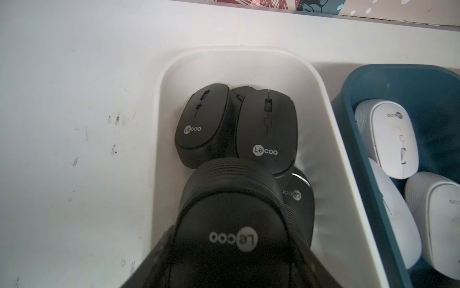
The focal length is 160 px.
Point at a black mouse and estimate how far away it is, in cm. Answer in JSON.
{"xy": [266, 132], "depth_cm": 14.3}
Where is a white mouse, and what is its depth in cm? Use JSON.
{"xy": [384, 122], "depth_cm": 19.3}
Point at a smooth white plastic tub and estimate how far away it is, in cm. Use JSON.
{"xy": [259, 67], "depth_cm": 18.7}
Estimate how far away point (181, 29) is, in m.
0.26
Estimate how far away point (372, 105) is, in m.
0.20
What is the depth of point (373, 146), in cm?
19.3
